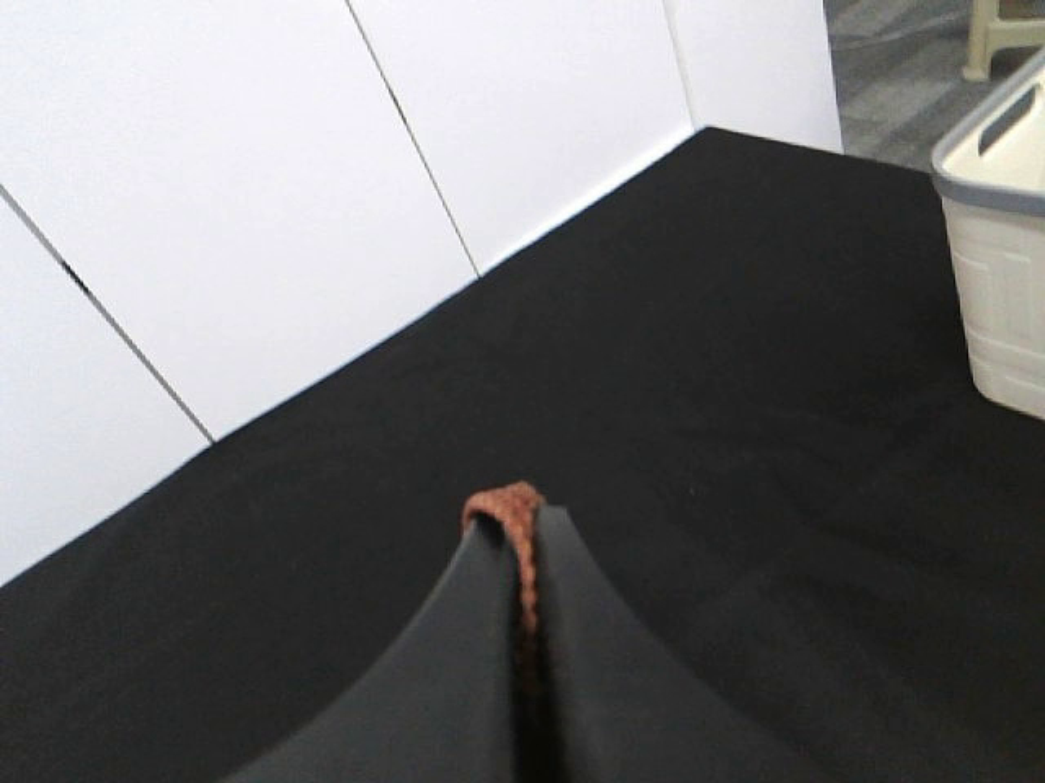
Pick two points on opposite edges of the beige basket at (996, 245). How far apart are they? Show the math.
True span ≈ 22.8 cm
Edge pixels: (987, 98), (987, 397)
Span in pixels = 397 − 98 = 299 px
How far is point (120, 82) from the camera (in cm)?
80.1
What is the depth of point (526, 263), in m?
1.066
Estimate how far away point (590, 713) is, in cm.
6.9
